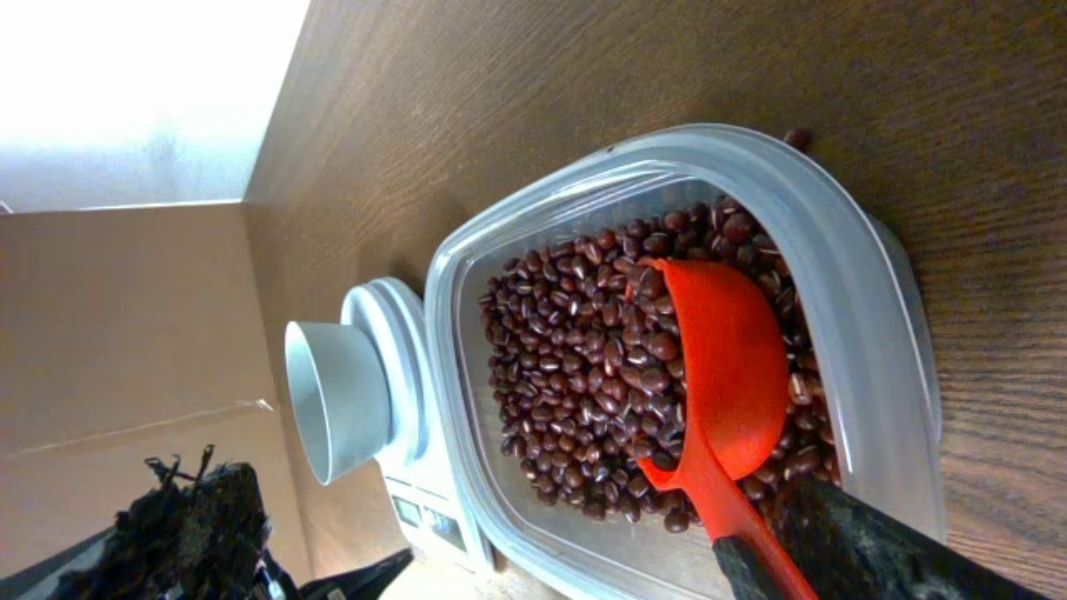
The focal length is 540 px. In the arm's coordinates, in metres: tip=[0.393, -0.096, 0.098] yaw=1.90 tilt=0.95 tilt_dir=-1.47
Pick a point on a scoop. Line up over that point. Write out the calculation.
Scoop: pixel (731, 335)
Going straight down, the gripper lands at: (834, 365)
Gap right in the image ≈ 0.001 m
Gap up in the image ≈ 0.020 m
Image right, in the arm's axes = (cos(yaw), sin(yaw)) = (cos(1.90), sin(1.90)) = (-0.323, 0.946)
Image up, in the arm's axes = (-sin(yaw), cos(yaw)) = (-0.946, -0.323)
Move = gap right × image right + gap up × image up = 0.001 × (-0.323, 0.946) + 0.020 × (-0.946, -0.323) = (-0.019, -0.006) m
Goal = tip + move = (0.393, -0.096) + (-0.019, -0.006) = (0.374, -0.102) m
Distance to move = √((-0.019)² + (-0.006)²) = 0.01992 m
Already lined up (within 0.02 m)? 0.01992 < 0.02, so yes
